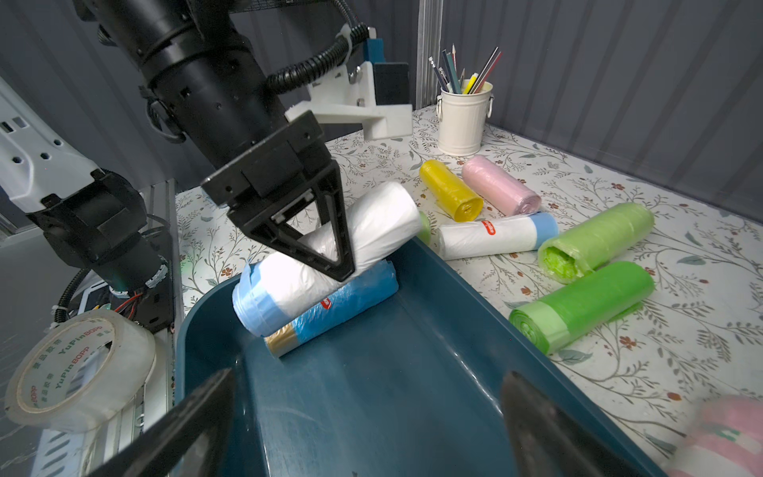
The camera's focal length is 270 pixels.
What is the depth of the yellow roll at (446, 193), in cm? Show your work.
Physical size ~ 5.2 cm
Opposite edges: (437, 204), (460, 179)
Size in pixels = sqrt((460 - 437)**2 + (204 - 179)**2) = 34 px
Distance from the camera = focal length * physical size / size in pixels = 270 * 5.2 / 34 = 41.3 cm
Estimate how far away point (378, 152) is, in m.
0.614
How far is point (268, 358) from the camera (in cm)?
28.8
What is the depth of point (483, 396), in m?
0.244
